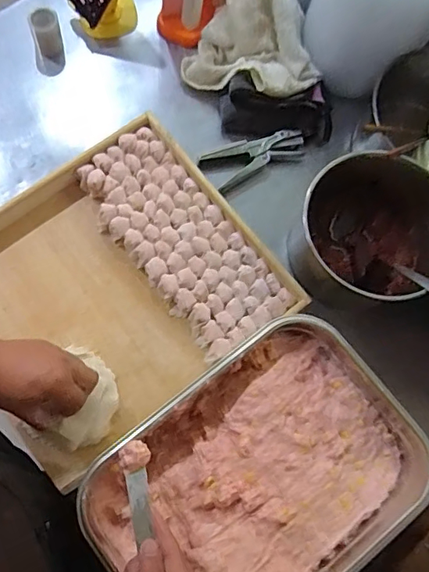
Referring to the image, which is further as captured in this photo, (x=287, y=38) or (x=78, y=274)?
(x=287, y=38)

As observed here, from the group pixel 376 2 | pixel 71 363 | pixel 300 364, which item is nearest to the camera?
pixel 71 363

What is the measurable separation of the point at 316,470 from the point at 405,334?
0.814 ft

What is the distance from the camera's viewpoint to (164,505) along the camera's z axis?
528mm

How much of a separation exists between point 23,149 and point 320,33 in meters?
0.454

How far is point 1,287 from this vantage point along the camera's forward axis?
61.2 cm

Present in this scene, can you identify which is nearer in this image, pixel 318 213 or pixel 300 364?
pixel 300 364

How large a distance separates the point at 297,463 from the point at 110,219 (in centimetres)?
37.9

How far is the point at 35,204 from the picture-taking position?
25.14 inches

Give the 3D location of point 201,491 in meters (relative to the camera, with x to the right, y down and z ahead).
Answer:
(-0.016, 0.229, 0.531)

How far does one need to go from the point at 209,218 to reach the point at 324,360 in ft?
0.775

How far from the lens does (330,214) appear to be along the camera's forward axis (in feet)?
2.288

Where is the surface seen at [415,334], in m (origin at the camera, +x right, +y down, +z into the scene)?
(0.268, 0.067, 0.693)

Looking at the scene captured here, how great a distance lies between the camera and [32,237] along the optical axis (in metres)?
0.644

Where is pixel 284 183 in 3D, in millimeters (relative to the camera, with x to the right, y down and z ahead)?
(99, -149, 732)

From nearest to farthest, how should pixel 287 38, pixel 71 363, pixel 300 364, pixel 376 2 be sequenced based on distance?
pixel 71 363 < pixel 300 364 < pixel 376 2 < pixel 287 38

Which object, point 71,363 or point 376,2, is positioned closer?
point 71,363

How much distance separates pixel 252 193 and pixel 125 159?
7.48 inches

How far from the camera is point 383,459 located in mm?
574

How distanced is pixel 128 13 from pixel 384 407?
2.231 ft

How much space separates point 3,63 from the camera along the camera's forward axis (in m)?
0.706

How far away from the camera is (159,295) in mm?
652

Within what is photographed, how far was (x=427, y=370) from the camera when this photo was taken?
70.2 cm
